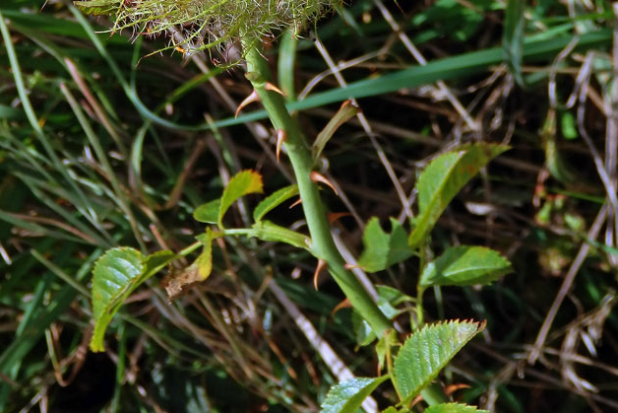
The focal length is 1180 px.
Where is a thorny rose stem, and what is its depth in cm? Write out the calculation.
Location: (309, 190)
Edges: (248, 43), (375, 334)
Size in pixels = sqrt((375 - 248)^2 + (334 - 43)^2) = 318 px
Physical size: about 4.6 cm
Distance = focal length * physical size / size in pixels = 1180 * 4.6 / 318 = 17.1 cm
